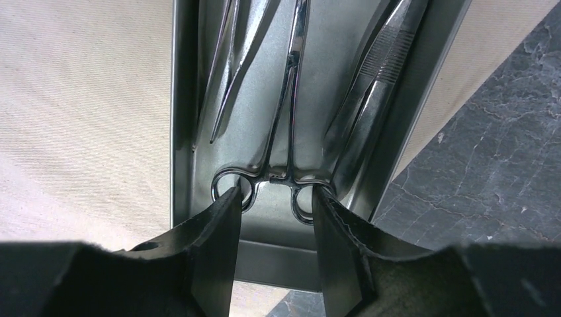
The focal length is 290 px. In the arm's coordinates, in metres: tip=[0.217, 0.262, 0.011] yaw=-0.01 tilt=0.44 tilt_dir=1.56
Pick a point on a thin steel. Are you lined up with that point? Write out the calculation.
Thin steel: at (263, 174)
Going straight down, the gripper lands at: (276, 189)
Gap right in the image ≈ -0.006 m
Gap up in the image ≈ 0.009 m
Image right, in the arm's axes = (cos(yaw), sin(yaw)) = (cos(-0.01), sin(-0.01)) = (1.000, -0.010)
Image up, in the arm's axes = (-sin(yaw), cos(yaw)) = (0.010, 1.000)
Move = gap right × image right + gap up × image up = -0.006 × (1.000, -0.010) + 0.009 × (0.010, 1.000) = (-0.006, 0.009) m
New position = tip + move = (0.217, 0.262) + (-0.006, 0.009) = (0.211, 0.271) m
Length of the move = √((-0.006)² + 0.009²) = 0.011 m
Lined up (within 0.02 m)? 0.011 < 0.02, so yes
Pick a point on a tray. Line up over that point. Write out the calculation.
Tray: at (277, 262)
Going straight down, the gripper lands at: (276, 189)
Gap right in the image ≈ 0.000 m
Gap up in the image ≈ -0.039 m
Image right, in the arm's axes = (cos(yaw), sin(yaw)) = (cos(-0.01), sin(-0.01)) = (1.000, -0.010)
Image up, in the arm's axes = (-sin(yaw), cos(yaw)) = (0.010, 1.000)
Move = gap right × image right + gap up × image up = 0.000 × (1.000, -0.010) + (-0.039) × (0.010, 1.000) = (0.000, -0.039) m
New position = tip + move = (0.217, 0.262) + (0.000, -0.039) = (0.217, 0.223) m
Length of the move = √(0.000² + (-0.039)²) = 0.039 m
Lined up before the move (within 0.02 m)? 0.039 ≥ 0.02, so no
